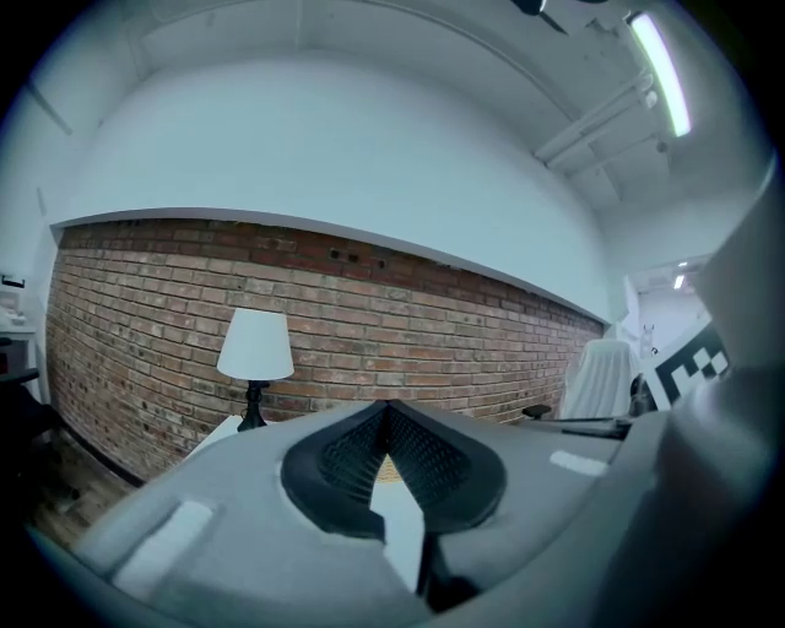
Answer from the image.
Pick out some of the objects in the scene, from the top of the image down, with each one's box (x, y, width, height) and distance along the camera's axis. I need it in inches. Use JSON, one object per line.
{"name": "white table lamp", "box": [217, 308, 76, 123], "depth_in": 15.3}
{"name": "black office chair", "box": [523, 404, 29, 15], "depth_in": 30.7}

